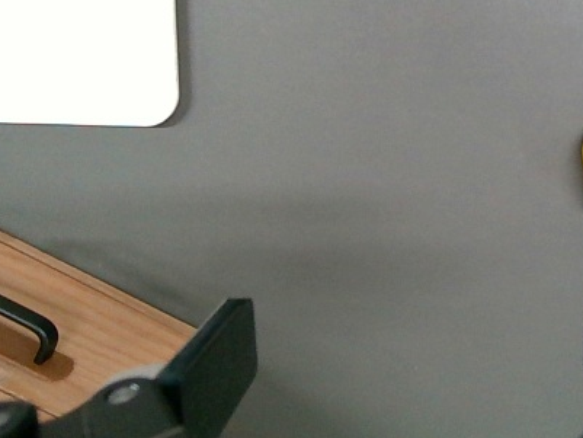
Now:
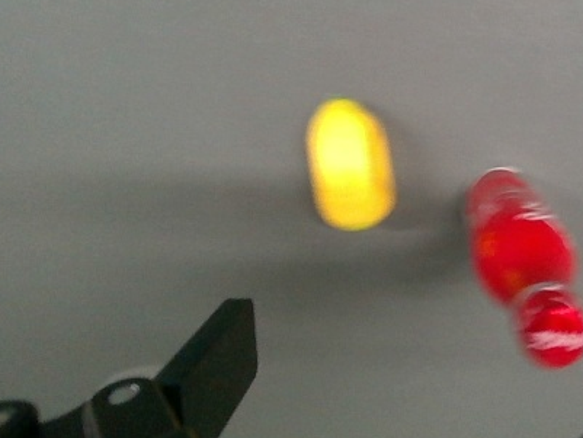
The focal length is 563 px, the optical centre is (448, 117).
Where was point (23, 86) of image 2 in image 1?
[390, 135]
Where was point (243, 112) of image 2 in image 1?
[532, 141]
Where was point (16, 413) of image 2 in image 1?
on the gripper
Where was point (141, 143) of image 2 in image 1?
[465, 166]
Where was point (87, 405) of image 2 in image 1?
on the gripper
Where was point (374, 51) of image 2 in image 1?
out of view
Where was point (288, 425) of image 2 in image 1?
[566, 351]
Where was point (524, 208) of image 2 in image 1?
out of view
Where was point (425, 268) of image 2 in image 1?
out of view
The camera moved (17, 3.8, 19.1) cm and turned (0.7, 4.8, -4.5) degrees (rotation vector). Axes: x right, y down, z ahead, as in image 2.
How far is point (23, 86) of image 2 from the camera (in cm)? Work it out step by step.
Match in image 1: (390, 135)
Lens distortion: small
Corrected for the turn = (390, 135) rotated by (-0.7, -4.8, 4.5) degrees = (340, 136)
Parallax in x = 340 - 23 = 317 px
Pixels from centre = 340 - 448 = -108 px
Depth = (focal length * move right - pixels from centre * move ahead) / parallax = (563 * 17 - (-108) * 19.1) / 317 = (9571 - (-2062.8)) / 317 = 11633.8 / 317 = 36.7 cm
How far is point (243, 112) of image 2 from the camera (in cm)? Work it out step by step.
Match in image 1: (532, 141)
Lens distortion: small
Corrected for the turn = (532, 141) rotated by (-0.7, -4.8, 4.5) degrees = (482, 152)
Parallax in x = 482 - 243 = 239 px
Pixels from centre = 482 - 448 = 34 px
Depth = (focal length * move right - pixels from centre * move ahead) / parallax = (563 * 17 - 34 * 19.1) / 239 = (9571 - 649.4) / 239 = 8921.6 / 239 = 37.3 cm
